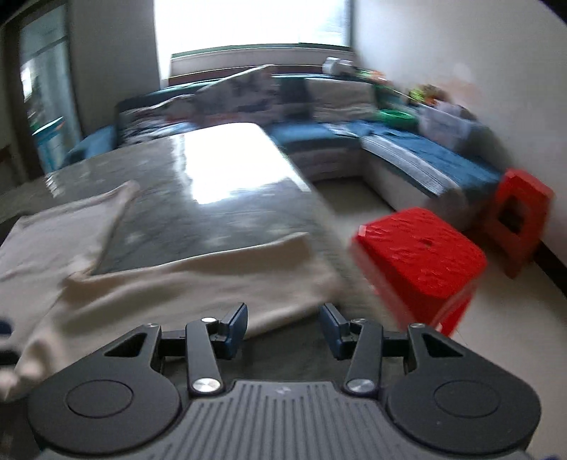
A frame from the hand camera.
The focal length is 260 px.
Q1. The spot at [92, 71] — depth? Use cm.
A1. The spot at [92, 71] sits 132.6 cm from the camera.

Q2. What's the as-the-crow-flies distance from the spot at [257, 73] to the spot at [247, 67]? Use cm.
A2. The spot at [247, 67] lies at a distance from the spot at [257, 73] of about 59.8 cm.

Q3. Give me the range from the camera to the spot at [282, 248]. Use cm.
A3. The spot at [282, 248] lies at roughly 22.3 cm from the camera.

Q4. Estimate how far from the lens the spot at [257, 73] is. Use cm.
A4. Relative to the camera, the spot at [257, 73] sits at a depth of 166.3 cm.

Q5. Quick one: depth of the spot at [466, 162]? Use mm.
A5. The z-distance from the camera to the spot at [466, 162] is 1236 mm.

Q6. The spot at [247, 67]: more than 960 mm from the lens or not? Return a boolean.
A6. True

